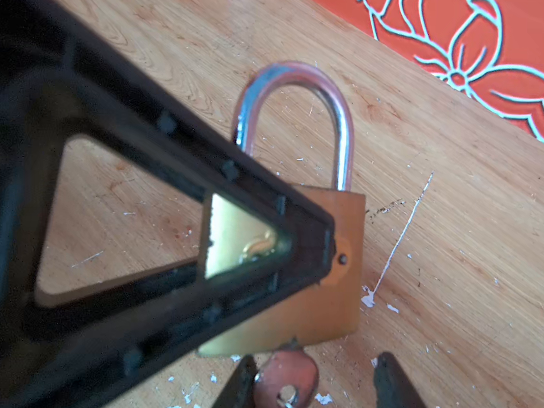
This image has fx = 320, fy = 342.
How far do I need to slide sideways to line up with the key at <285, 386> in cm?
0.8 left

